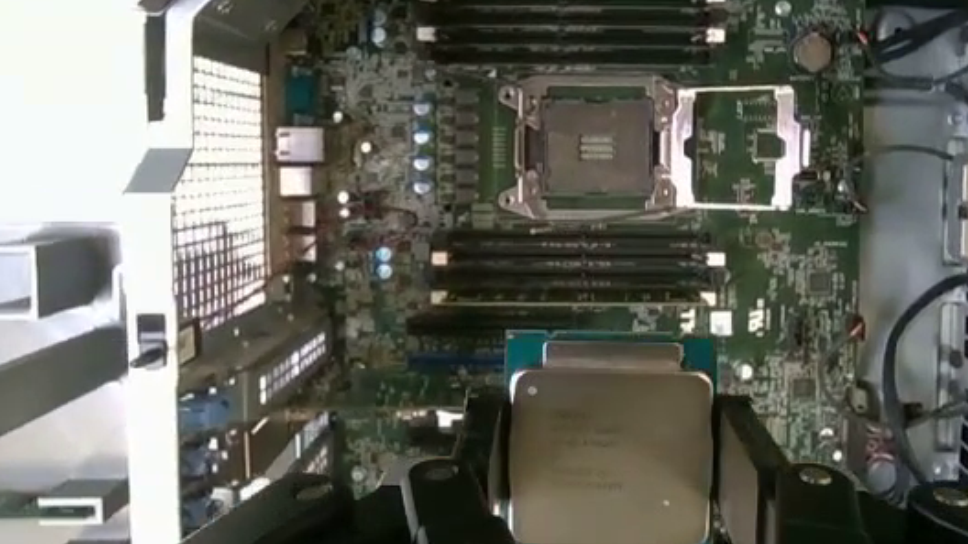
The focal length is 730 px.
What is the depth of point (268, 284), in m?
0.35
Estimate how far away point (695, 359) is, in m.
0.16
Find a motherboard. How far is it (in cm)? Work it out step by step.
Location: (618, 154)
Edge pixels: (320, 233), (857, 224)
Size in the image = √((857 - 320)² + (233 - 224)²) = 537 px
Physical size ≈ 28.8 cm
Distance = focal length · physical size / size in the image = 730 · 28.8 / 537 = 39.2 cm
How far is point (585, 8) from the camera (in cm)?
38.1
